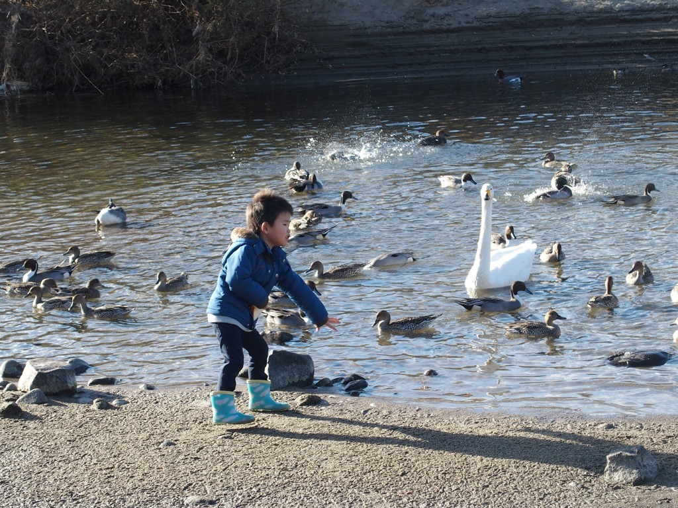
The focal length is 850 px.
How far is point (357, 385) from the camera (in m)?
7.395
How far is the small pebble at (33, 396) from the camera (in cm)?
698.0
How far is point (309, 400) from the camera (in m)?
6.859
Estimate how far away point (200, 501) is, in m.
5.082
